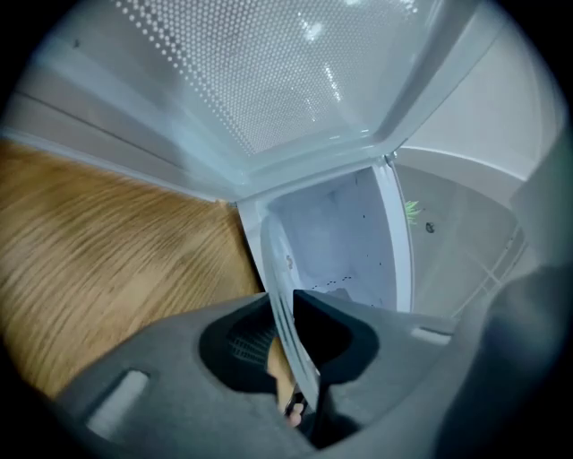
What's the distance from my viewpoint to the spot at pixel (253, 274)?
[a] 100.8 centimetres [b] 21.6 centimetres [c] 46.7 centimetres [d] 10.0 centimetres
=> [b] 21.6 centimetres
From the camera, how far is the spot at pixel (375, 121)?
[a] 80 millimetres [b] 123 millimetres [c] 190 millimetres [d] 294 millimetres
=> [a] 80 millimetres
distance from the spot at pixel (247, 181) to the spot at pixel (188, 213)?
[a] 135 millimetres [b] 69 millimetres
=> [b] 69 millimetres
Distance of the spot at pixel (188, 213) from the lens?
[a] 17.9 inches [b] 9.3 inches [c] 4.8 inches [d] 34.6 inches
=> [c] 4.8 inches
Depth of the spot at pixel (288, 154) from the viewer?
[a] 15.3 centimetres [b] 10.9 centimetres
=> [b] 10.9 centimetres
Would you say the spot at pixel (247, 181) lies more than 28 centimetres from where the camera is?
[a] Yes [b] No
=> [b] No
